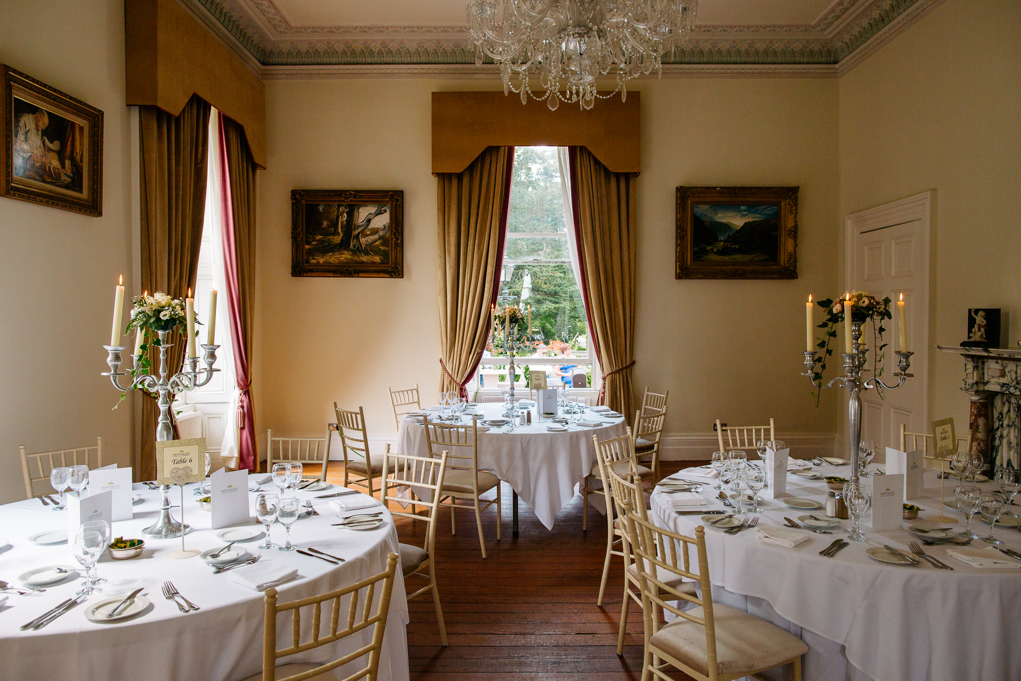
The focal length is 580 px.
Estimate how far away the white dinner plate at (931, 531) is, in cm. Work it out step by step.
Opposite edges: (910, 532), (955, 532)
Real span ≈ 17.9 cm
Apparent span = 955 - 910 = 45 px
Distance from the camera = focal length · real span / apparent span = 580 · 17.9 / 45 = 230.7 cm
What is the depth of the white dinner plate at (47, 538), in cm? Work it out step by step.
Opposite edges: (28, 540), (67, 535)
Real span ≈ 15.1 cm
Apparent span = √((67 - 28)² + (540 - 535)²) = 39 px
Distance from the camera = focal length · real span / apparent span = 580 · 15.1 / 39 = 224.6 cm
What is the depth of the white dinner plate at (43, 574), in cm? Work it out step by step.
Opposite edges: (20, 581), (74, 567)
Real span ≈ 18.3 cm
Apparent span = √((74 - 20)² + (581 - 567)²) = 56 px
Distance from the camera = focal length · real span / apparent span = 580 · 18.3 / 56 = 189.5 cm
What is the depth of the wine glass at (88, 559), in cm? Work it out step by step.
Opposite edges: (89, 531), (89, 594)
Real span ≈ 19.4 cm
Apparent span = 594 - 531 = 63 px
Distance from the camera = focal length · real span / apparent span = 580 · 19.4 / 63 = 178.6 cm
